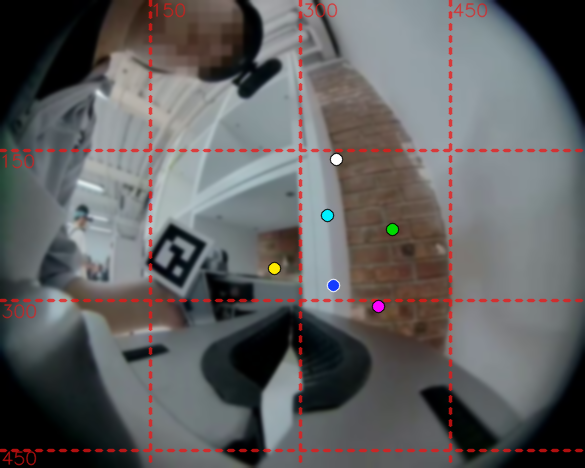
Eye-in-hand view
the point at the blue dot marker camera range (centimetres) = 12.3
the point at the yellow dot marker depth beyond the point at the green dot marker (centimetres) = 15.5
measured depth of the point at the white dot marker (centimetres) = 46.5
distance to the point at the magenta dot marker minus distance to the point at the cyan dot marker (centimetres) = 19.9
